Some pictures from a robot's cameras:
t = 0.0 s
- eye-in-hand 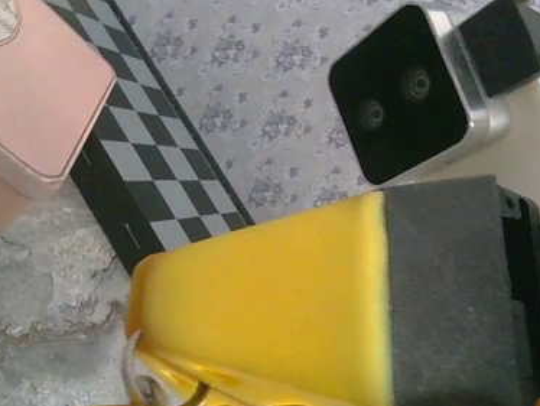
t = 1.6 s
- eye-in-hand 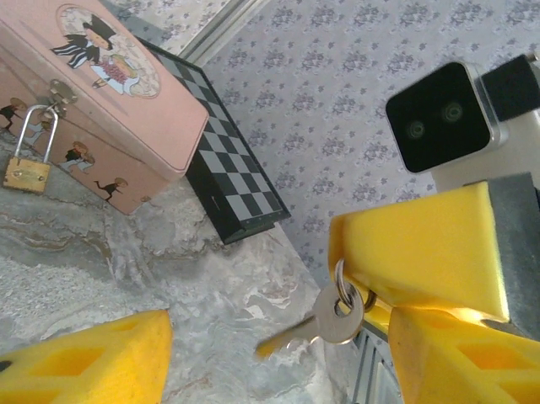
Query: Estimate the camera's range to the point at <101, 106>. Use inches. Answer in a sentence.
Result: In camera coordinates, the point at <101, 106> has a depth of 11.3in.
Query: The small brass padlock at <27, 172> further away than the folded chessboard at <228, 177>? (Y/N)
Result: N
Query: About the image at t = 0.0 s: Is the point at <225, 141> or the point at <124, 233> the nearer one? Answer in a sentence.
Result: Between the point at <124, 233> and the point at <225, 141>, the nearer to the camera turns out to be the point at <124, 233>.
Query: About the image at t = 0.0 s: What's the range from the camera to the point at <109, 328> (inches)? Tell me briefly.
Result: The camera is separated from the point at <109, 328> by 16.1in.
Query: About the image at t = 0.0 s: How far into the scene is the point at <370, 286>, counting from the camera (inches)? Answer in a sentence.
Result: The camera sees the point at <370, 286> at a depth of 3.3in.
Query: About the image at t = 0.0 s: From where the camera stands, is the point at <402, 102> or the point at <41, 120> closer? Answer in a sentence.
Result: Checking the point at <402, 102> against the point at <41, 120>, the one with less depth is the point at <402, 102>.
